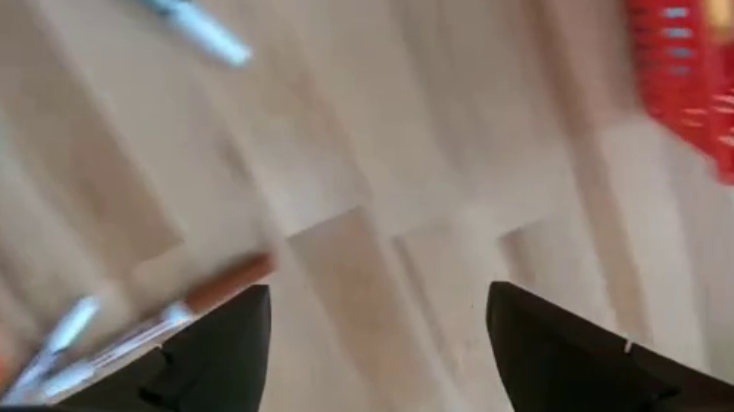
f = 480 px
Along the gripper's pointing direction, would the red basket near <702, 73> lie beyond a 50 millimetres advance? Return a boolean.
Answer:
true
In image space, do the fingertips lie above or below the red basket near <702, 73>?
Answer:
below
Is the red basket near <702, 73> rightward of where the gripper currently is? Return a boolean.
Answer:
true
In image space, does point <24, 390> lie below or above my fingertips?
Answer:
below
